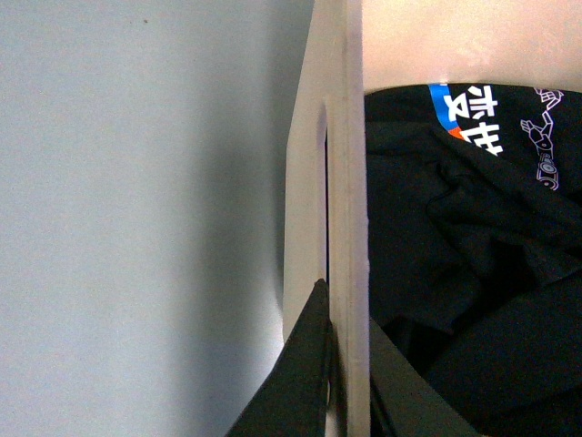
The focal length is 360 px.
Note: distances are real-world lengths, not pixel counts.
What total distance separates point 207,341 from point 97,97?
0.205 metres

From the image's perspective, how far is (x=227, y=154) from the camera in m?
0.281

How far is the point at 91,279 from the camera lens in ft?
0.892

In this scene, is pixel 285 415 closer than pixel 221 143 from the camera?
Yes

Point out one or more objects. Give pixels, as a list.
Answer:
- slot handle [325,182]

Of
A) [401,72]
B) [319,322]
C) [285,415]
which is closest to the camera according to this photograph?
[285,415]

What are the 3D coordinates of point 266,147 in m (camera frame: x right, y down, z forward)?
(-0.018, -0.059, 0.283)

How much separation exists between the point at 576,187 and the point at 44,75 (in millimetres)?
402

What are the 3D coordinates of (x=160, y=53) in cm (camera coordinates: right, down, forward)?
(-10.1, -13.2, 28.1)

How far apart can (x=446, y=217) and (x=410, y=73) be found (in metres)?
0.101

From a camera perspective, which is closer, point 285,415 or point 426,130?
point 285,415

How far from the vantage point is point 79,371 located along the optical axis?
0.268 meters

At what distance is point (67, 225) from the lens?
0.272 meters

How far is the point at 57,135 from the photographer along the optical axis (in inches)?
10.75

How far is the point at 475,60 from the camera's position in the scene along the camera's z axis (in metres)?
0.230

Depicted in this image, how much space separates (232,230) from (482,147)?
194 millimetres

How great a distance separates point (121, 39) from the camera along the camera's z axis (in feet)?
0.916

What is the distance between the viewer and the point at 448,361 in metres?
0.218
